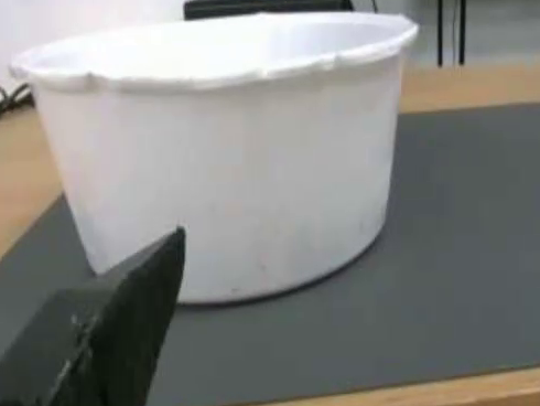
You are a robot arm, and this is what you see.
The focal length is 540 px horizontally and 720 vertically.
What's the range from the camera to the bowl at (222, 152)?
10.3 in.

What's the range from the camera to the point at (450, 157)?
18.2 in.

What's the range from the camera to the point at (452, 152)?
18.6 in.

